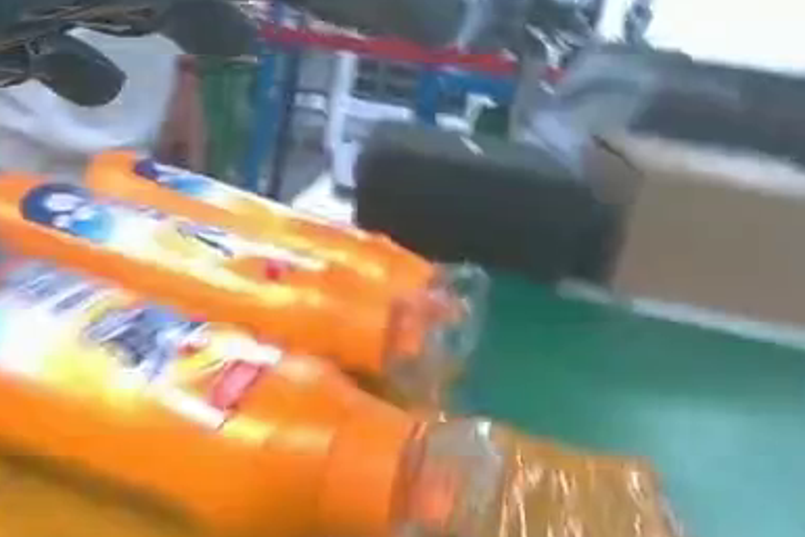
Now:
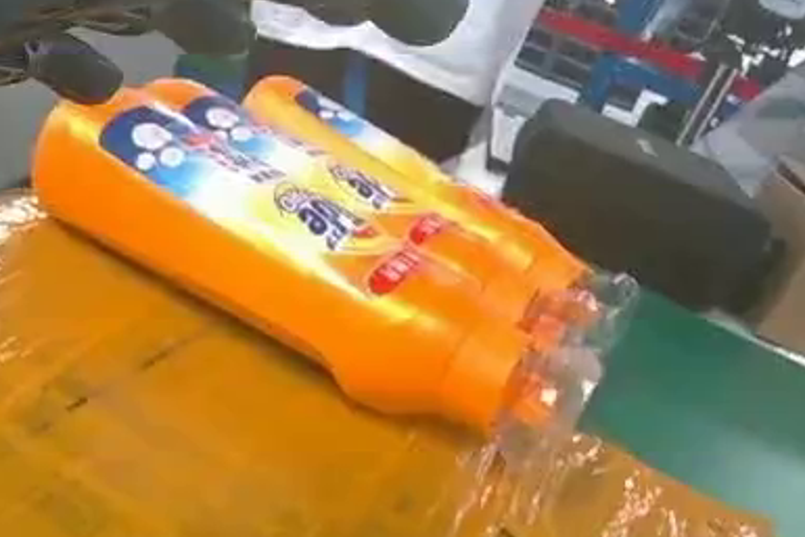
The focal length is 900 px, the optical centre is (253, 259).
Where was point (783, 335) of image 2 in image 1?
[629, 285]
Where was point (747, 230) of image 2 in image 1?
[577, 203]
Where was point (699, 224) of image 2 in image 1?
[533, 206]
